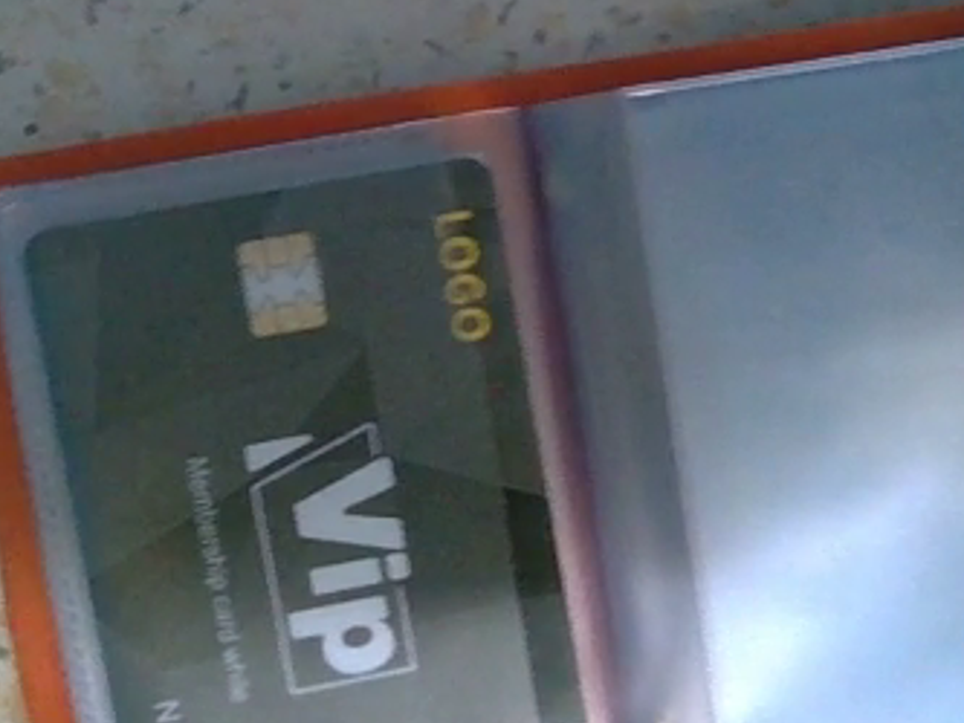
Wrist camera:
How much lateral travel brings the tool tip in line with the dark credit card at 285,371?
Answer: left 2.4cm
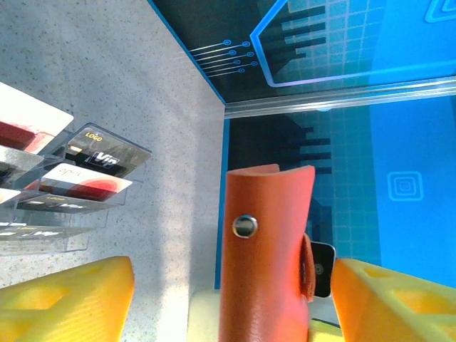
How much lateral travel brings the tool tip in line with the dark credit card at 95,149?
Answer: left 11.6cm
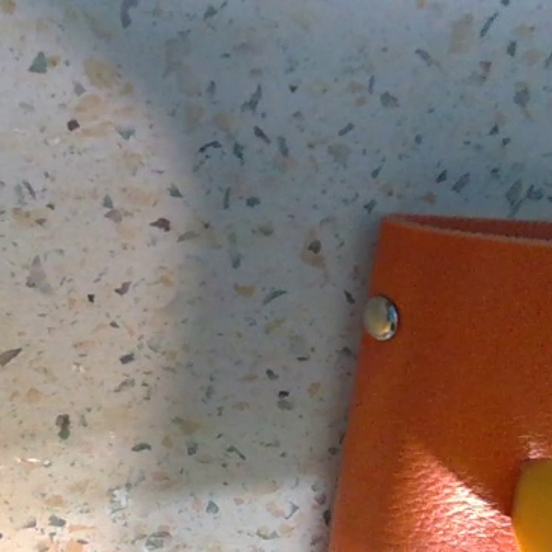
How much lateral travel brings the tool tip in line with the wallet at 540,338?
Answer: right 4.6cm
